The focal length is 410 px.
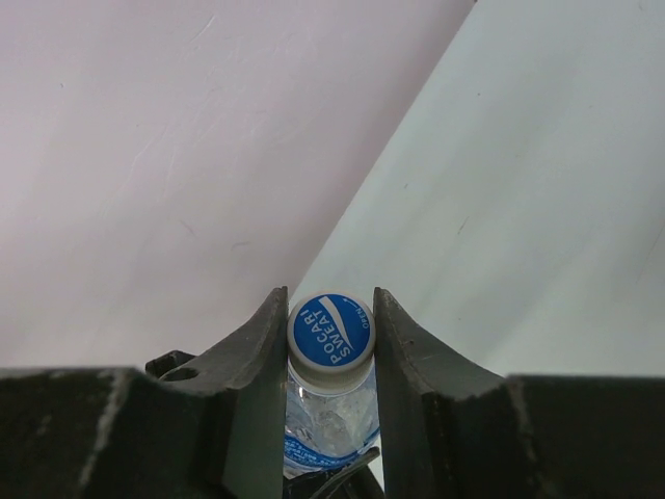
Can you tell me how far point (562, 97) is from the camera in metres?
0.488

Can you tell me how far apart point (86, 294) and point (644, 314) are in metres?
0.743

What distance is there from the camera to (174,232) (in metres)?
0.677

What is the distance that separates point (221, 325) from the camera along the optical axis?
0.800m

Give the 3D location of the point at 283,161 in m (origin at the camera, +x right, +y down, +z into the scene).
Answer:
(-0.094, -0.157, 0.708)

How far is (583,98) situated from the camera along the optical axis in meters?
0.467

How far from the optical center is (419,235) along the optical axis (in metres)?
0.584

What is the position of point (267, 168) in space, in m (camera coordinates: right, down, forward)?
(-0.120, -0.143, 0.701)

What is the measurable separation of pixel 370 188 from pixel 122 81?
0.406 metres

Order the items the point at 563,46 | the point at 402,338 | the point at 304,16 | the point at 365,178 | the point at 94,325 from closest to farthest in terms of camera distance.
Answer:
the point at 402,338, the point at 563,46, the point at 304,16, the point at 94,325, the point at 365,178

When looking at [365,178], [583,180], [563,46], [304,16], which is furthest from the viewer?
[365,178]

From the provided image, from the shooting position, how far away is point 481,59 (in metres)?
0.618

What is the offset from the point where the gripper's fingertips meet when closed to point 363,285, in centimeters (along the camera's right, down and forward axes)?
(4.2, 3.5, 48.5)

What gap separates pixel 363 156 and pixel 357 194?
9.3 centimetres

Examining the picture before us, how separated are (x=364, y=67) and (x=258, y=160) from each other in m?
0.244

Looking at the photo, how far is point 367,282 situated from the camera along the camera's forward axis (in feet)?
2.070

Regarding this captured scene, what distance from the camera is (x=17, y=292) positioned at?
1.995 ft

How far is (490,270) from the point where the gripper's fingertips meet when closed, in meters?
0.376

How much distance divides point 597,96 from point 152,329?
2.497ft

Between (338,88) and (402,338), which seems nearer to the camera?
(402,338)

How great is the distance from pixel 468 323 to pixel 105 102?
0.561 metres

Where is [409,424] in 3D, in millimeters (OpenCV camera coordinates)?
(6, 14, 32)

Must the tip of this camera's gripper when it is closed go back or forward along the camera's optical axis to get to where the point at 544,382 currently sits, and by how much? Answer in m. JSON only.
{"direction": "back", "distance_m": 0.116}

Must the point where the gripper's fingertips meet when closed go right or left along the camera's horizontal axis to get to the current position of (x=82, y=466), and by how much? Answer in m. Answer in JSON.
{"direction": "left", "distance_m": 0.018}

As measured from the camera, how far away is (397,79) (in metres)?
0.736

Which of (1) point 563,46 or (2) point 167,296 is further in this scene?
(2) point 167,296

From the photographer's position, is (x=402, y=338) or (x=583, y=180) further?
(x=583, y=180)
